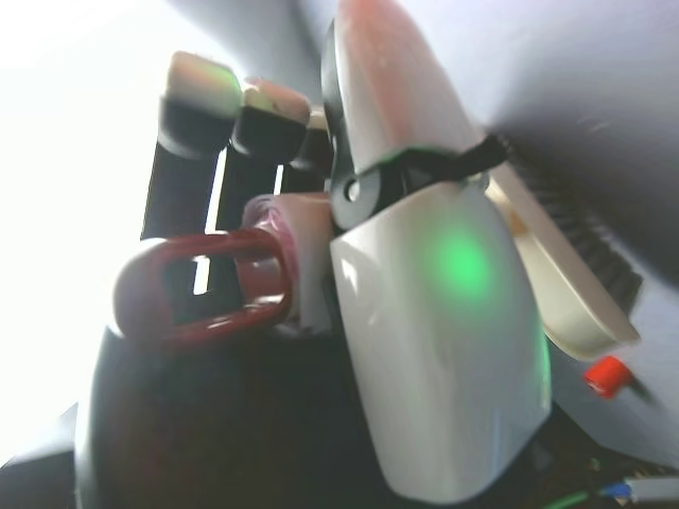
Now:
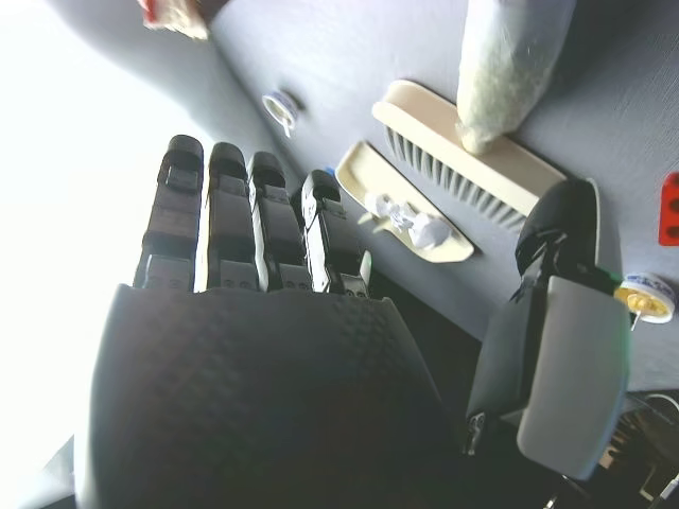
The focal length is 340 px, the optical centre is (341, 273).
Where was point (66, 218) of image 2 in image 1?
[95, 184]
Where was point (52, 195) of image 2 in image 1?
[81, 158]
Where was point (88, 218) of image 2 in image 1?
[118, 186]
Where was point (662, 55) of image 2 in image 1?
out of view
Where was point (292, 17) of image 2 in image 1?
out of view
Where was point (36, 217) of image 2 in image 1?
[63, 180]
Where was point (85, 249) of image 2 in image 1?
[114, 217]
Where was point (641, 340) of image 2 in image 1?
out of view
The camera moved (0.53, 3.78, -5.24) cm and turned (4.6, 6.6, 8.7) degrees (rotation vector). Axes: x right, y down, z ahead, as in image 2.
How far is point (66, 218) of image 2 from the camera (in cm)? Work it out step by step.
Same point in image 1: (95, 184)
Lens distortion: too large to triangulate
Depth ~ 37.3 cm
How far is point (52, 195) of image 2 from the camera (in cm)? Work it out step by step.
Same point in image 1: (81, 158)
Lens distortion: too large to triangulate
Depth ~ 35.1 cm
